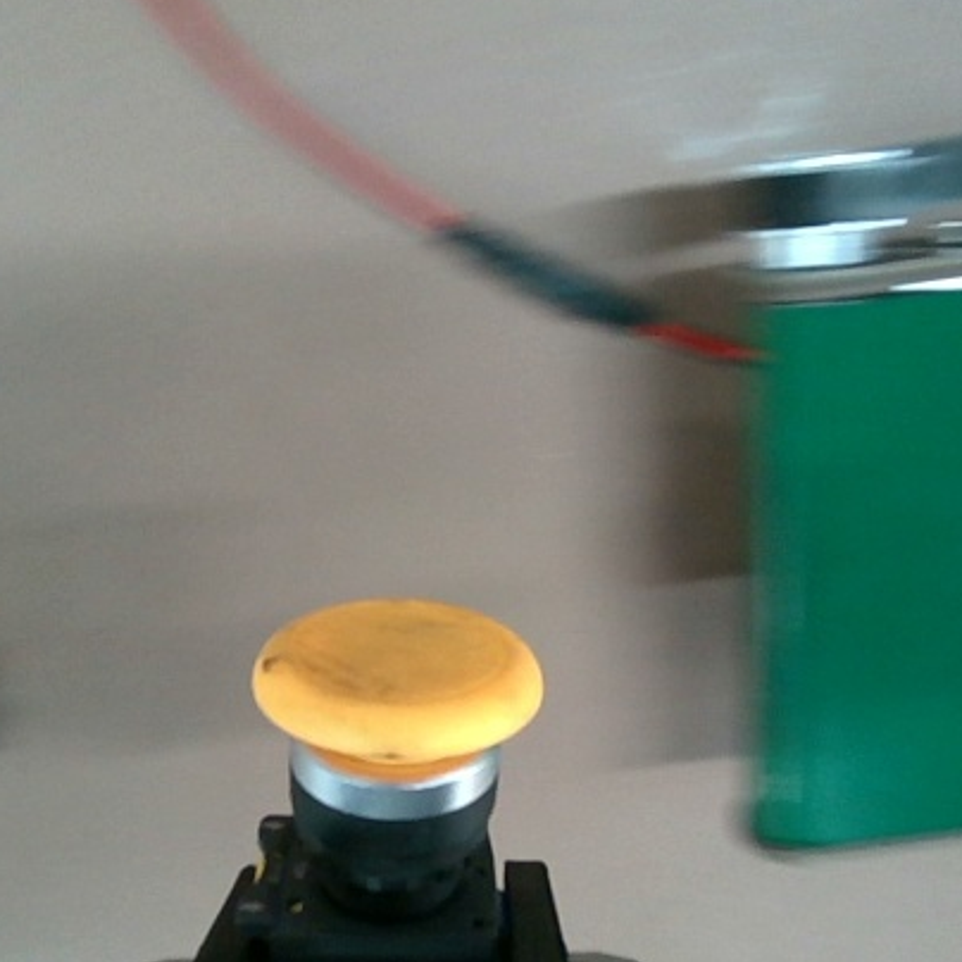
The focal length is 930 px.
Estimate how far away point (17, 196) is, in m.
0.234
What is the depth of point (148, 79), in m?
0.224
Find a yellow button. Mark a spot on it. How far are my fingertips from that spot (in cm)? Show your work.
Where the fingertips would meet: pixel (394, 914), depth ≈ 16.4 cm
Yellow button: pixel (375, 679), depth ≈ 12.6 cm
Forward = object depth − fingertip depth = 12.6 − 16.4 = -3.8 cm
Right of the fingertips ≈ 0.0 cm
Down from the fingertips ≈ -4.7 cm
Total distance = √(forward² + right² + down²) = √((-3.8)² + 0.0² + (-4.7)²) = 6.0 cm
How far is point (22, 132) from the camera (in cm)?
22.8
